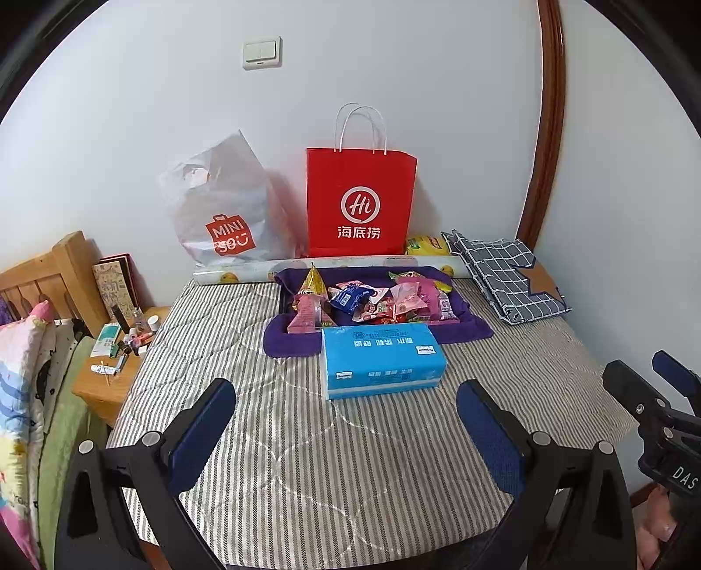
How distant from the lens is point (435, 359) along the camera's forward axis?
1.060ft

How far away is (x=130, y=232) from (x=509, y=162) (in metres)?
1.13

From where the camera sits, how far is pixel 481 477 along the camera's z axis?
23.8 cm

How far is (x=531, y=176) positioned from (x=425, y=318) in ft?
2.09

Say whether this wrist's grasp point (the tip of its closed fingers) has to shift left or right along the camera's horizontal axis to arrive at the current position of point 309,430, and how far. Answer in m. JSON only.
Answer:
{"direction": "left", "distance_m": 0.044}

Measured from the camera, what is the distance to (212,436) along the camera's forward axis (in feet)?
0.27

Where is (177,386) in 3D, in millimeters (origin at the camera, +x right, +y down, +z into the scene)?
(-245, 118, 324)

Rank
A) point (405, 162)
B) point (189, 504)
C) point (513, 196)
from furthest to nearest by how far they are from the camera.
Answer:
1. point (513, 196)
2. point (405, 162)
3. point (189, 504)

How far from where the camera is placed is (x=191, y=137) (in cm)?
47.4

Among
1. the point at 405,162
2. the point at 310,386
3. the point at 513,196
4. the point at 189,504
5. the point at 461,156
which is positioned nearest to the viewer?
the point at 189,504

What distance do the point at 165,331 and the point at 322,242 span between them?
1.252 feet

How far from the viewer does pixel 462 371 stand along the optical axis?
0.38 metres

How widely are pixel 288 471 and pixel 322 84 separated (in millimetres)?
700

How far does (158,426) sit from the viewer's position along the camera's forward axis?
0.26m

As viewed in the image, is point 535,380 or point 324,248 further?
point 324,248

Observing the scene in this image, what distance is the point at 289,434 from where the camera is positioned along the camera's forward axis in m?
0.29

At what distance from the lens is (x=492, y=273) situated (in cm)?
56.6

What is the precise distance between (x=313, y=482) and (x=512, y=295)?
1.752 feet

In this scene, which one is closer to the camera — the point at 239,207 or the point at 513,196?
the point at 239,207

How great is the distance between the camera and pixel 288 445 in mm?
275

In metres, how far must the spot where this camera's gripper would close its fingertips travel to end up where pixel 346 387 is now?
0.20

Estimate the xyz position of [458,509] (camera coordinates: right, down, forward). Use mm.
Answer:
(121, 219, 208)

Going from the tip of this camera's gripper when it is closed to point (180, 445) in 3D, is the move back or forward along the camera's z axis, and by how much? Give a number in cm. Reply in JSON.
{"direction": "back", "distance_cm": 6.9}

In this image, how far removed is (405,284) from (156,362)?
1.456 feet

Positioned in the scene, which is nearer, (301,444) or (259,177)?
(301,444)

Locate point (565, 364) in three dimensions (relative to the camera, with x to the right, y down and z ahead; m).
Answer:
(0.424, 0.115, 0.382)

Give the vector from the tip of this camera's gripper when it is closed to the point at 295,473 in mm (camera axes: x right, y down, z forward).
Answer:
(-54, 148, 116)
